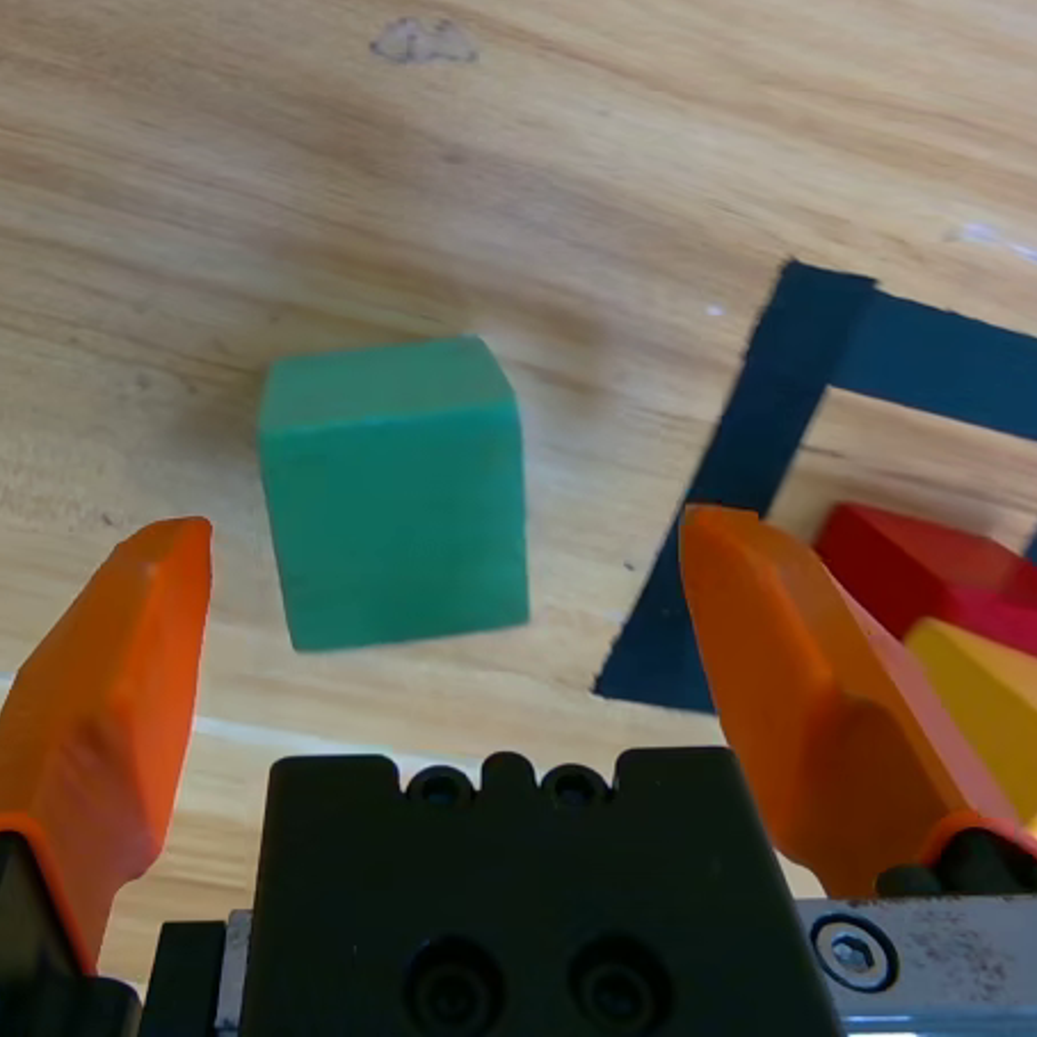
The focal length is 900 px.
range to the green cube: 13.9 cm
the green cube physical width: 4.0 cm
